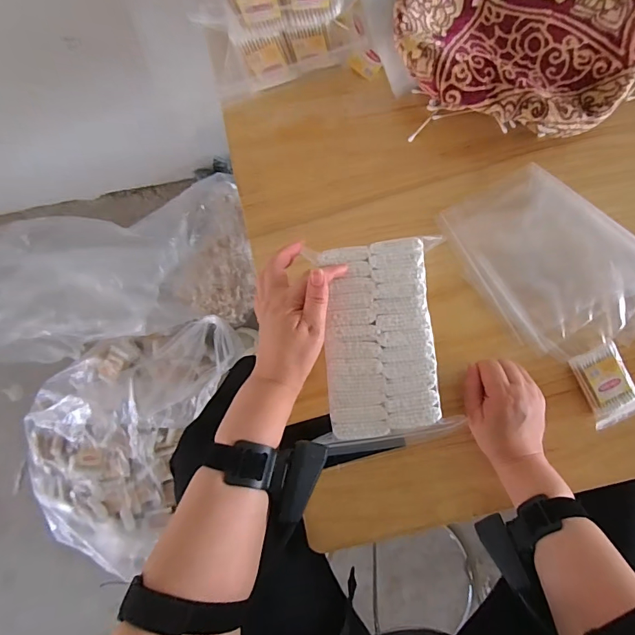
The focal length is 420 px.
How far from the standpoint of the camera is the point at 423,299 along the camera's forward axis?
0.42m

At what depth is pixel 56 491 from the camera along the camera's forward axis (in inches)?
37.21

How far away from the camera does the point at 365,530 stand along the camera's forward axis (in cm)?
47.1

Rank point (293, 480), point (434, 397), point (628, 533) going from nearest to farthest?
point (293, 480) < point (434, 397) < point (628, 533)

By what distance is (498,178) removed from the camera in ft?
1.60

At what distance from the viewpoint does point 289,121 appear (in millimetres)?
553

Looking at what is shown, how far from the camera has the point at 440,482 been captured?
471 millimetres

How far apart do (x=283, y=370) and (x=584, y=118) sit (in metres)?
0.44

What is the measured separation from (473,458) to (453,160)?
36.3cm

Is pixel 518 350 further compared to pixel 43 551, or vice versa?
pixel 43 551

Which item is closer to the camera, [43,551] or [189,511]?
[189,511]

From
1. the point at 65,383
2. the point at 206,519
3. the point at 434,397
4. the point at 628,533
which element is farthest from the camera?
the point at 65,383

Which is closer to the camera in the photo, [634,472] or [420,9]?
[634,472]

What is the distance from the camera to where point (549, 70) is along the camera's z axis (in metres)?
0.47

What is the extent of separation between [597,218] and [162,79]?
919 mm

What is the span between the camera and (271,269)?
42.4cm

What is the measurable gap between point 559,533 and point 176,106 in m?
1.06

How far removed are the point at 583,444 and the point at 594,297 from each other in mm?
178

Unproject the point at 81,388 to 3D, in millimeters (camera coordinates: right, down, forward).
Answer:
(-472, 151, 939)

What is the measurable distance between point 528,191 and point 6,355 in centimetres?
96.1

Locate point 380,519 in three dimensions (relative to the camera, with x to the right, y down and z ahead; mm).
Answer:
(78, 240, 473)

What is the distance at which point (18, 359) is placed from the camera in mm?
898

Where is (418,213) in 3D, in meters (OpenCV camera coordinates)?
(0.130, -0.126, 0.504)
